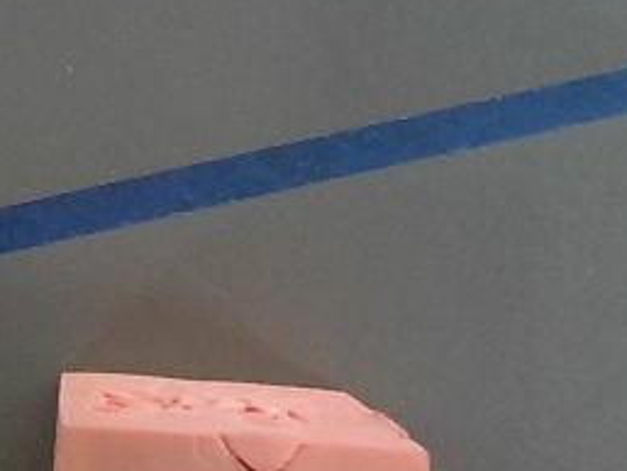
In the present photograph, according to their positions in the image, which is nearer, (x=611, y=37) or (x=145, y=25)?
(x=145, y=25)

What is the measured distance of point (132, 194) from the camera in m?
0.241

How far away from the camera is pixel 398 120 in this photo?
25.3cm

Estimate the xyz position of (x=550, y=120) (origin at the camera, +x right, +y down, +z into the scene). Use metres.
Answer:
(0.052, -0.026, 0.260)

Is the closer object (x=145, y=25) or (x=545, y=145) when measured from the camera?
(x=145, y=25)

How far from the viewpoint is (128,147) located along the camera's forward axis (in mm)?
240

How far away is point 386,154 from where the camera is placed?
9.93 inches

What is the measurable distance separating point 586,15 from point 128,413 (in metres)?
0.138

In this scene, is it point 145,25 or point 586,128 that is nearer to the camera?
point 145,25

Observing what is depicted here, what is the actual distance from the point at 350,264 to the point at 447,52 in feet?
0.169

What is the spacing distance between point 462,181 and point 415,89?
23 mm

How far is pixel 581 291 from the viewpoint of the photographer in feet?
0.863

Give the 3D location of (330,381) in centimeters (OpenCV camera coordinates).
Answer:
(0.3, 3.1, 25.2)

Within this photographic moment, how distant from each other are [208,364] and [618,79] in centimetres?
11.1

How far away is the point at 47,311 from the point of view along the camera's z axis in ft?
0.779

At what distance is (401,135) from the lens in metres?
0.253

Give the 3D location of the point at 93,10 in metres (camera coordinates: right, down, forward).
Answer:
(-0.047, -0.048, 0.237)

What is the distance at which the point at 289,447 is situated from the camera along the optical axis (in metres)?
0.188

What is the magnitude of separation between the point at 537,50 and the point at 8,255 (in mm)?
125

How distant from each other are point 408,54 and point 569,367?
0.077m

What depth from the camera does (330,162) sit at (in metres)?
0.250
